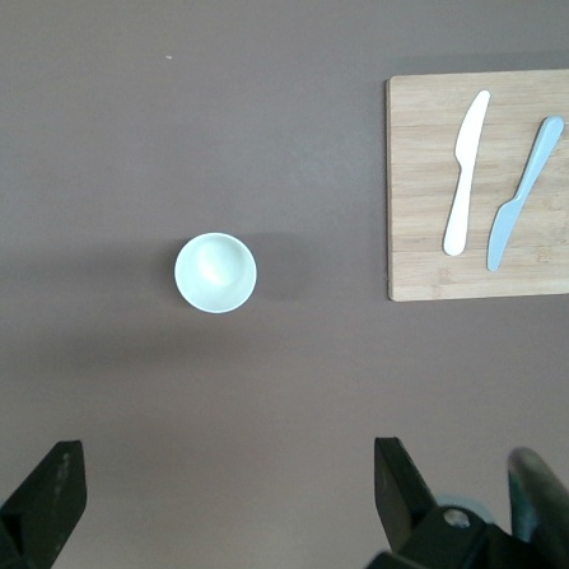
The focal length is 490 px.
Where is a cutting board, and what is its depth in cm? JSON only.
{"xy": [565, 248], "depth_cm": 53.6}
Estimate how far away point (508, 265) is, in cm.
53.6
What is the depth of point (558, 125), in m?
0.515
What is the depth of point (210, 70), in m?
0.516
